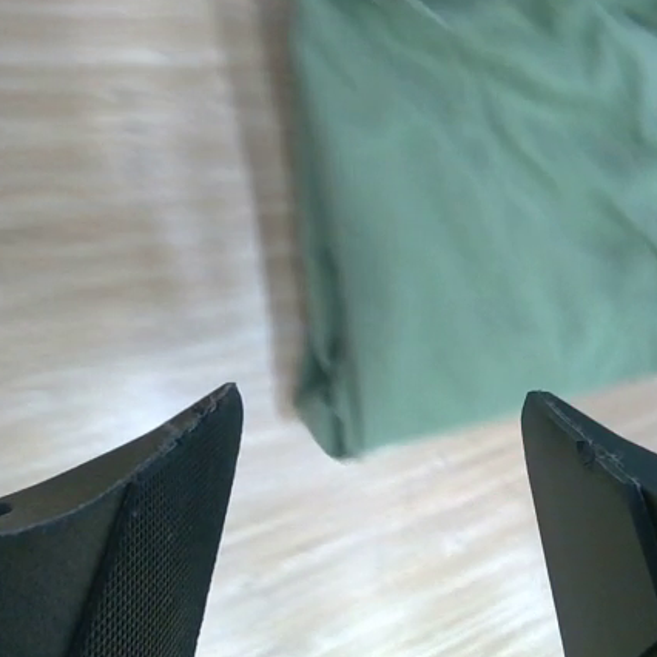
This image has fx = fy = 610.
- What forward advance puts the fingertips level with the green cloth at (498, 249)? A rough figure will do.
- around 3 inches
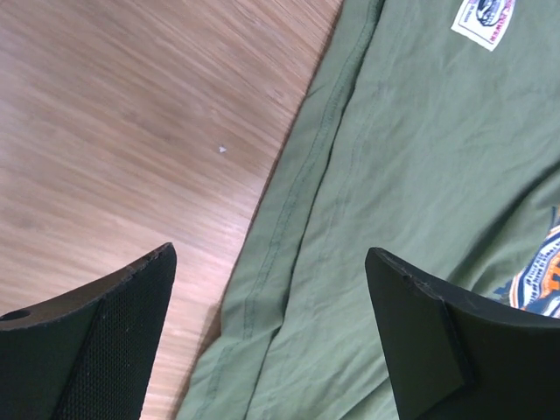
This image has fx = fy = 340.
- What forward advance puts the fingertips level with the green cloth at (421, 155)? A rough figure will do.
- around 4 inches
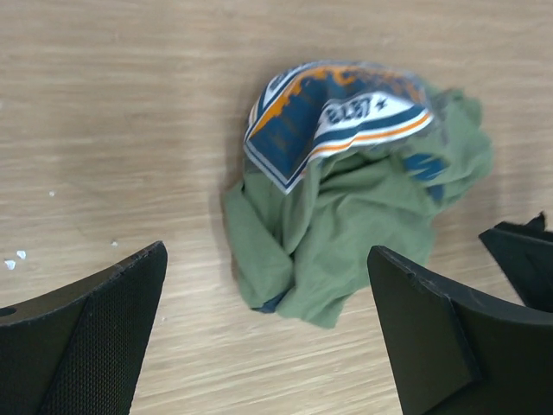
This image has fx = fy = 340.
- What forward advance puts the fingertips level with the green cloth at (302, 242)? A rough figure will do.
- around 3 inches
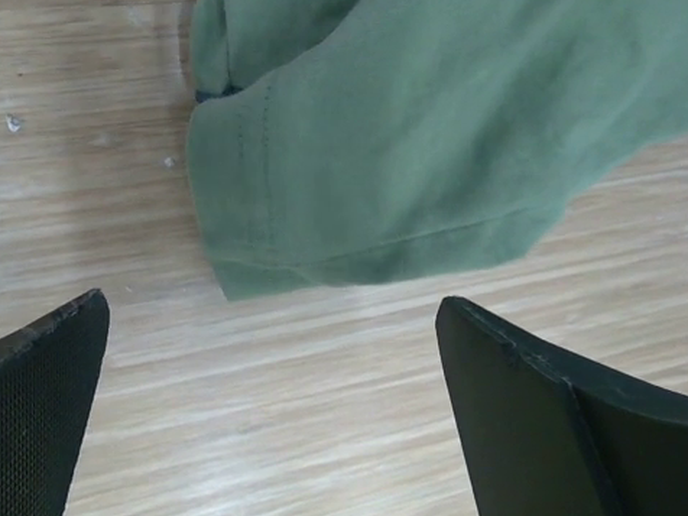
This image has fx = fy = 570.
- What forward advance puts the fingertips level with the green cloth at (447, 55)? A rough figure will do.
- around 2 inches
